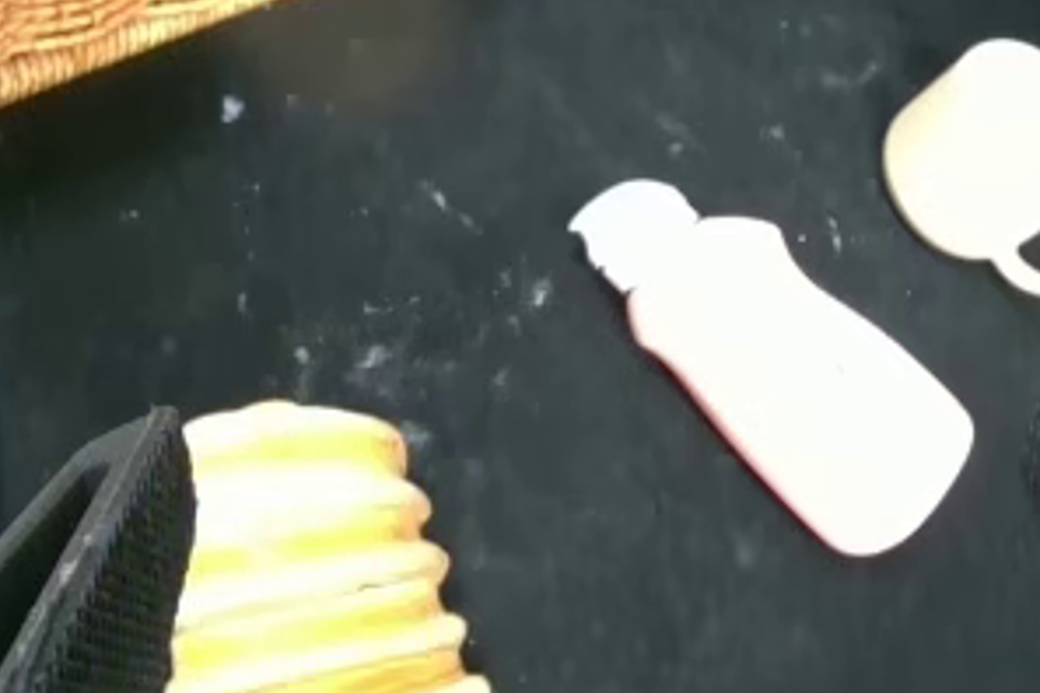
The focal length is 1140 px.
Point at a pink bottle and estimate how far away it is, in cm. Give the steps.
Location: (838, 418)
Edges: (610, 189), (929, 508)
Size in pixels = √((929 - 610)² + (508 - 189)²) = 451 px
Real size ≈ 11.6 cm
Distance = focal length · real size / size in pixels = 1140 · 11.6 / 451 = 29.3 cm
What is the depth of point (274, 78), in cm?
29.1
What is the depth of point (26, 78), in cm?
26.1
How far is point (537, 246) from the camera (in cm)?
30.3
